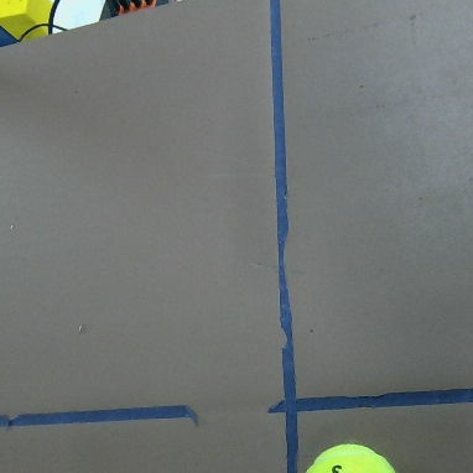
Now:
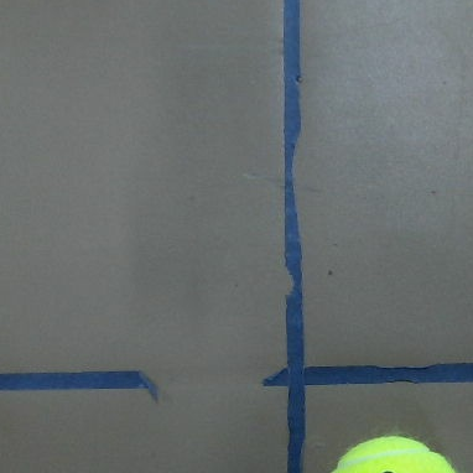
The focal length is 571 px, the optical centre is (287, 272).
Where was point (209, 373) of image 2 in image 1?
[232, 405]
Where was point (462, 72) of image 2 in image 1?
[399, 181]
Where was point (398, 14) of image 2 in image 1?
[353, 143]
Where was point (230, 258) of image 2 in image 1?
[244, 323]
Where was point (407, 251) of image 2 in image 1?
[365, 313]
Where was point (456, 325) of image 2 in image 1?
[400, 364]
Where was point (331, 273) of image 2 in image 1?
[312, 330]
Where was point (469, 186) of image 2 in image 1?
[406, 263]
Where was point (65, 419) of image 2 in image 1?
[137, 440]
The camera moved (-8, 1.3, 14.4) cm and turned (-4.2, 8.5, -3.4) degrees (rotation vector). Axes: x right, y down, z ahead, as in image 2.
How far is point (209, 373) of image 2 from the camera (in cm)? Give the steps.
Same point in image 1: (232, 405)
Lens distortion: small
With the camera's turn undone = (232, 405) rotated by (4.2, -8.5, 3.4) degrees = (139, 358)
Shift in x = 139 − 209 = -70 px
Pixels from centre = 139 − 287 = -148 px
Depth = (focal length × move right − pixels from centre × move ahead) ÷ shift = (571 × (-8) − (-148) × 14.4) ÷ (-70) = (-4568 − (-2131.2)) ÷ (-70) = -2436.8 ÷ (-70) = 34.8 cm
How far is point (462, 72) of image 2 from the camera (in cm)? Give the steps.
Same point in image 1: (399, 181)
Lens distortion: small
With the camera's turn undone = (399, 181) rotated by (4.2, -8.5, 3.4) degrees = (320, 144)
Shift in x = 320 − 462 = -142 px
Pixels from centre = 320 − 287 = 33 px
Depth = (focal length × move right − pixels from centre × move ahead) ÷ shift = (571 × (-8) − 33 × 14.4) ÷ (-142) = (-4568 − 475.2) ÷ (-142) = -5043.2 ÷ (-142) = 35.5 cm
